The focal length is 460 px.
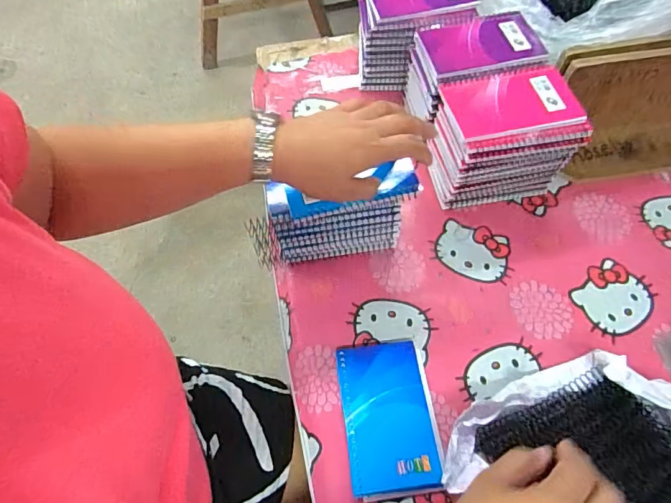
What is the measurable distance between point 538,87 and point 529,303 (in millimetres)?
232

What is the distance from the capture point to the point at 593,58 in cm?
50.6

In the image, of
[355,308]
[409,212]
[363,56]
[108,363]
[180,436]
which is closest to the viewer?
[108,363]

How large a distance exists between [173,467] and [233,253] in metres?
1.083

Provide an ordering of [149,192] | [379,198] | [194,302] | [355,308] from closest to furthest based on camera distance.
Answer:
[149,192], [379,198], [355,308], [194,302]

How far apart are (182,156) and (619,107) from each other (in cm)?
51.0

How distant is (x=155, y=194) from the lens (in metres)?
0.389

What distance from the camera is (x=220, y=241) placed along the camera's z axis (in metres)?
1.349

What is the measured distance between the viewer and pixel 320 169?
15.23 inches

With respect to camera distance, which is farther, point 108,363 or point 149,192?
point 149,192

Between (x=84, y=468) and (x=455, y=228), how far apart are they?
45.0 cm

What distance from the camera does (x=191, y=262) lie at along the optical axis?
1.344 m

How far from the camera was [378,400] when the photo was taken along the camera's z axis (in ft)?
1.472

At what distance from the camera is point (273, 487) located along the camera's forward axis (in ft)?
1.577

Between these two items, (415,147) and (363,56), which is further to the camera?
(363,56)

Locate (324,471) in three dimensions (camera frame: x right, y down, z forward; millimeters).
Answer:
(-11, 207, 432)

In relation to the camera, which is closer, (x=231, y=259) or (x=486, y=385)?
(x=486, y=385)

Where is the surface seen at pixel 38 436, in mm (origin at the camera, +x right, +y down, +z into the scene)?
(-124, 77, 188)

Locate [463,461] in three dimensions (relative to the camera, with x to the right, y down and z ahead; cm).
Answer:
(11.0, 18.1, 40.1)

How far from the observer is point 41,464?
18.6 centimetres

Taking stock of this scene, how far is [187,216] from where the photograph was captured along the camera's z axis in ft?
4.540

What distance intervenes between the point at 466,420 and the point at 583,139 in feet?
1.010

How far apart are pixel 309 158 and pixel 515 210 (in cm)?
30.2
